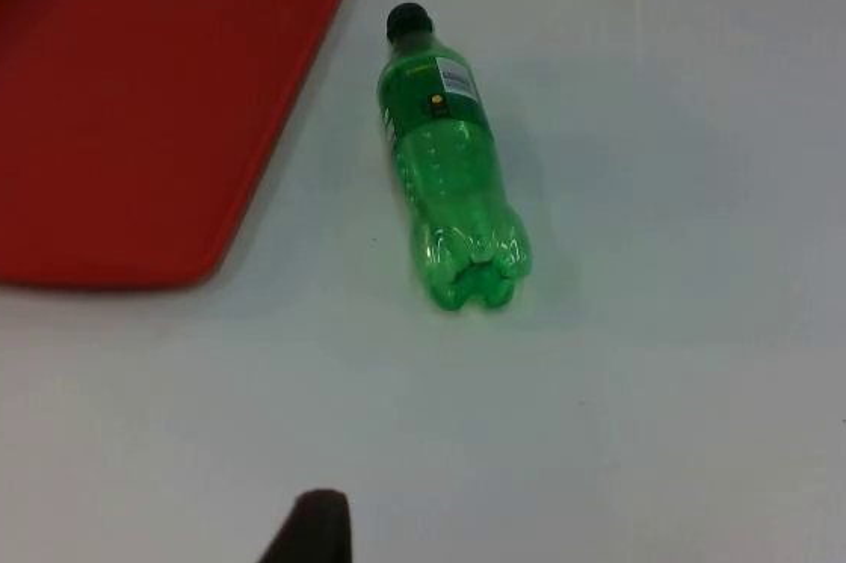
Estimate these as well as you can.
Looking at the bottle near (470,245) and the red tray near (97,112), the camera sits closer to the bottle.
